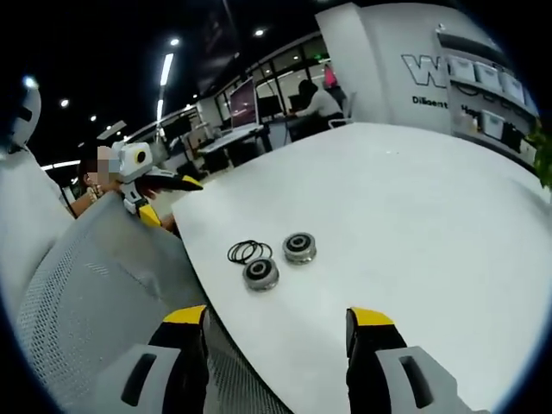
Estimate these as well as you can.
which of the spot at pixel (403,102) and the spot at pixel (177,314) does the camera see from farther away
Answer:
The spot at pixel (403,102).
which of the spot at pixel (339,207) and the spot at pixel (329,126) does the camera see from farther away
Answer:
The spot at pixel (329,126).
which of the spot at pixel (412,100) and the spot at pixel (281,301) does the camera see from farther away
Answer:
The spot at pixel (412,100).
how far apart the spot at pixel (403,102) and the spot at pixel (251,296)
Answer:
Roughly 2.508 m.
From where this photo was taken, how far away is the spot at pixel (251,296)?
Answer:
Roughly 0.196 m.
How far off is the spot at pixel (281,301) from the spot at pixel (329,126)?
Answer:
Roughly 2.093 m.
How far is the spot at pixel (177,314) from the spot at pixel (339,207)?
Answer:
Roughly 0.274 m.
